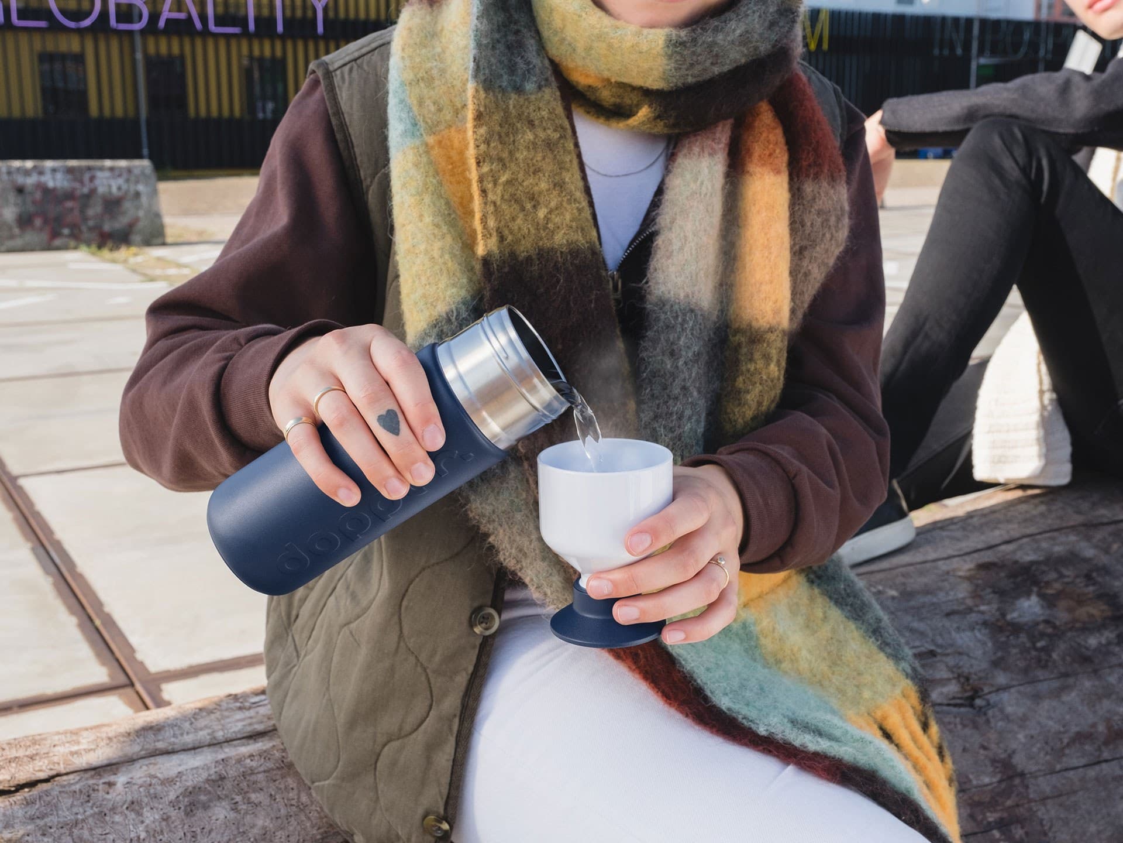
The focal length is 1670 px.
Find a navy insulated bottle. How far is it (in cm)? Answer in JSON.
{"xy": [476, 438], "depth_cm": 89.2}
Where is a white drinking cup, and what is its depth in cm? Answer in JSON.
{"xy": [600, 499], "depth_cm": 89.3}
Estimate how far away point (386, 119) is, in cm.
106.8
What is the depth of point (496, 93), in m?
1.026
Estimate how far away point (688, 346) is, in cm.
106.9
